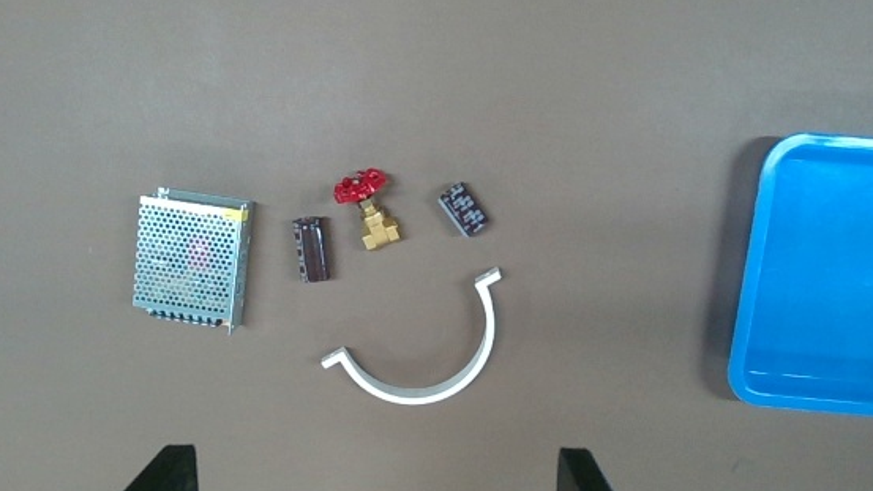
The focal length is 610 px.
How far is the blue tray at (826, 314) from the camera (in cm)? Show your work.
Real size ~ 26.2 cm
Edges: (820, 409), (841, 135)
Apparent size = sqrt((841 - 820)**2 + (409 - 135)**2) = 275 px
Depth = focal length * real size / apparent size = 610 * 26.2 / 275 = 58.1 cm
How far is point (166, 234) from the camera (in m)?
0.590
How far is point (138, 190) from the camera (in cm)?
61.7
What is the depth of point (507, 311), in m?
0.620
